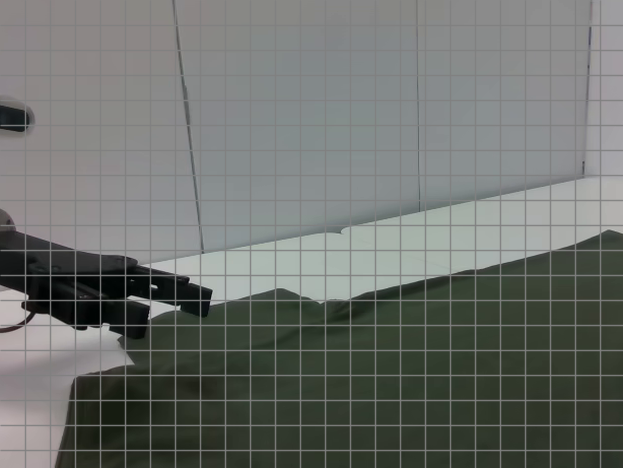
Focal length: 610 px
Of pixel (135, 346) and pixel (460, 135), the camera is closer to pixel (135, 346).
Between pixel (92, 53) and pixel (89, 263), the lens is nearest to pixel (89, 263).
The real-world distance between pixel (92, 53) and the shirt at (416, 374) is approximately 545 millimetres.
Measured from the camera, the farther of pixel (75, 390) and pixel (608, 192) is pixel (608, 192).
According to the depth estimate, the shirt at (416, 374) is 455 millimetres from the camera.
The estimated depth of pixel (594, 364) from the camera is 456 millimetres.
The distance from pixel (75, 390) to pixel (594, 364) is 381 millimetres.
